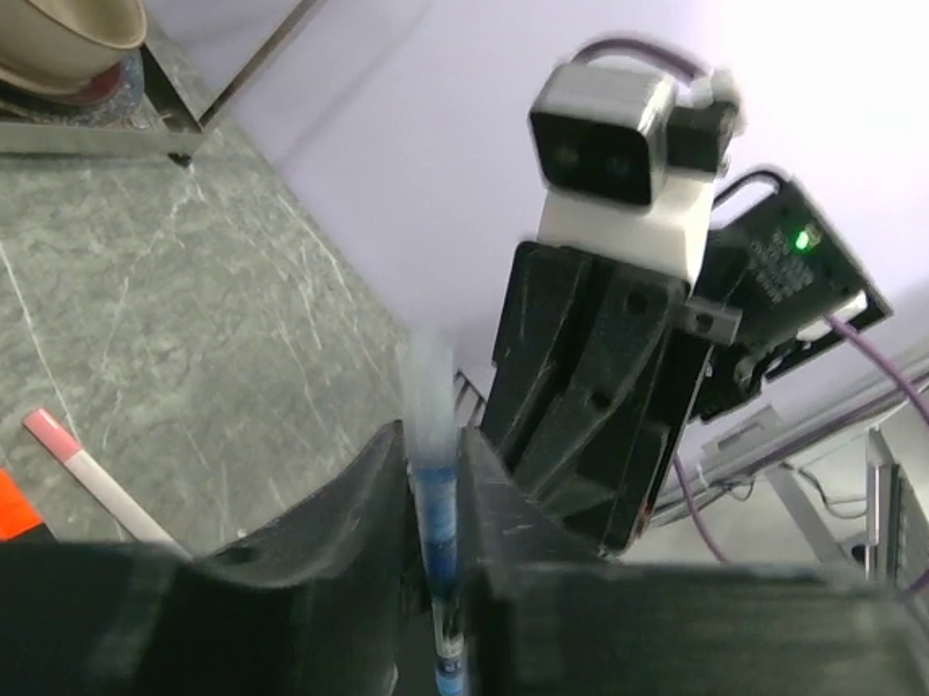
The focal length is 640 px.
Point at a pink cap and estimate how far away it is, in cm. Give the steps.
Location: (41, 424)
Endpoints: (31, 414), (72, 455)
Apparent span = √((72 - 31)² + (455 - 414)²) = 58 px
Physical span ≈ 3.1 cm
Distance from the camera = focal length × physical span / apparent span = 640 × 3.1 / 58 = 34.2 cm
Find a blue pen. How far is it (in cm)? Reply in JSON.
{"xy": [430, 409], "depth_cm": 13.0}
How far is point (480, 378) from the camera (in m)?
0.861
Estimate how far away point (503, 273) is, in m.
0.806
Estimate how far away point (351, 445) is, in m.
0.570
